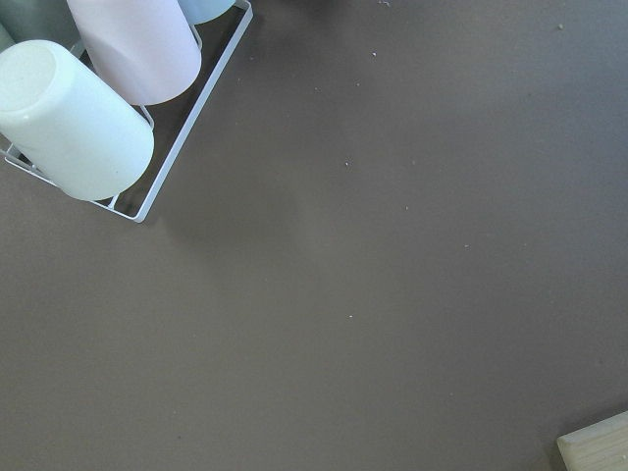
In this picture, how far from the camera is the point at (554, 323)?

Around 38.7 centimeters

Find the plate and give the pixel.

Not in the image

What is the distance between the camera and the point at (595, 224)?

Around 40.3 centimeters

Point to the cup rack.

(180, 142)

